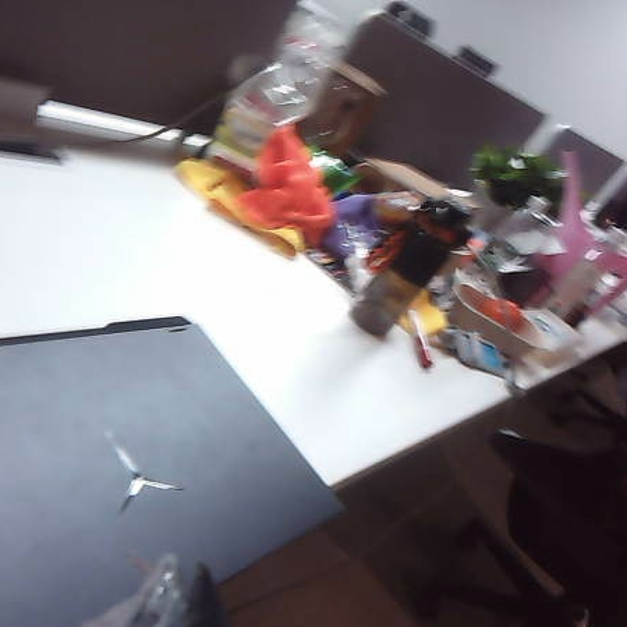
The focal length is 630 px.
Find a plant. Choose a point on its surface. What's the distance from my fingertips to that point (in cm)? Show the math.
Where the fingertips would meet: pixel (188, 589), depth ≈ 9.5 cm
Plant: pixel (514, 174), depth ≈ 144.5 cm
Forward = object depth - fingertip depth = 144.5 - 9.5 = 135.0 cm
Right of the fingertips ≈ 61.1 cm
Down from the fingertips ≈ -40.5 cm
Distance = √(forward² + right² + down²) = √(135.0² + 61.1² + (-40.5)²) = 153.6 cm
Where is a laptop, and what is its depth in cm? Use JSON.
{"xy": [4, 474], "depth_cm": 42.2}
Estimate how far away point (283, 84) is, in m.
1.085
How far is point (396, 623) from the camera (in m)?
1.572
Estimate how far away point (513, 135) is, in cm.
160.6
